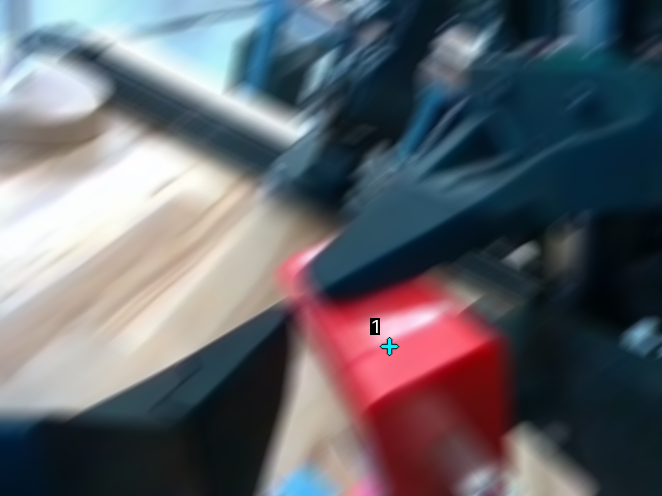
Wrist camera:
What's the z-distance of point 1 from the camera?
7.7 centimeters.
